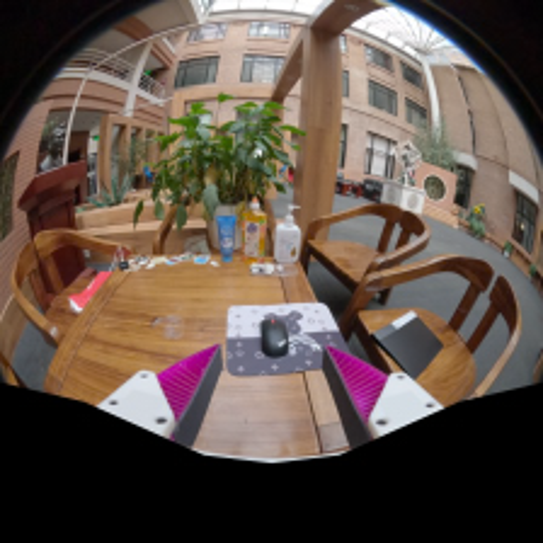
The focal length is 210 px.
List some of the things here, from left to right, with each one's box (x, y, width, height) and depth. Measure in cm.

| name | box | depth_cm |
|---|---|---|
| clear plastic object | [150, 315, 32, 24] | 43.8 |
| blue tube | [216, 216, 19, 46] | 67.6 |
| gray mouse pad | [225, 303, 124, 73] | 47.2 |
| yellow bottle | [242, 196, 25, 68] | 66.2 |
| black computer mouse | [262, 318, 26, 41] | 39.3 |
| white pump bottle | [274, 204, 27, 60] | 70.0 |
| wooden chair | [301, 204, 130, 87] | 113.8 |

